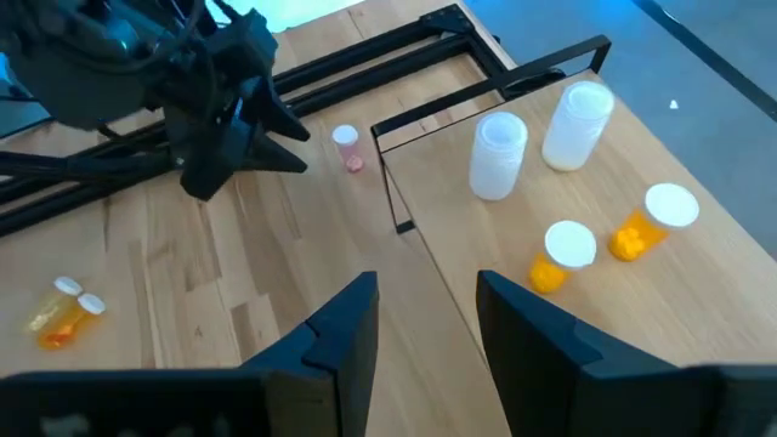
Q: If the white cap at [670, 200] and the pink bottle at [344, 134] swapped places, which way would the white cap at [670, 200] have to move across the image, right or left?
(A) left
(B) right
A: (A) left
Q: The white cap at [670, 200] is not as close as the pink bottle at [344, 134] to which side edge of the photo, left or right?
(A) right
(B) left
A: (B) left
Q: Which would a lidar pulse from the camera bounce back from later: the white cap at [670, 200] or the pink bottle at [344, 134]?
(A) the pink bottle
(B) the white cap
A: (A) the pink bottle
